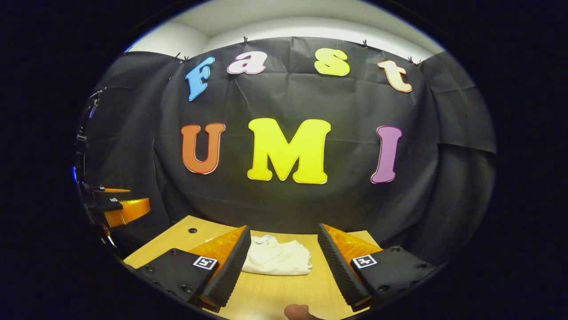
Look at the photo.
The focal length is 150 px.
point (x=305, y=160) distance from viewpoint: 60 centimeters
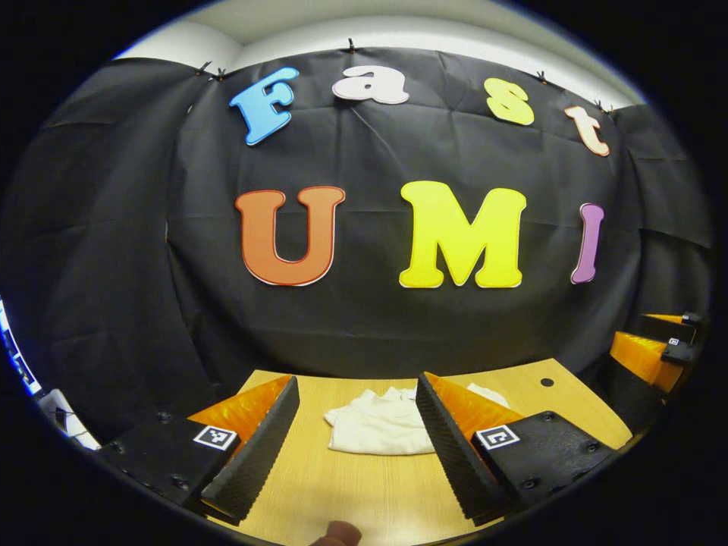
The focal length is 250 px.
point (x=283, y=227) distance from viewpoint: 62 centimeters
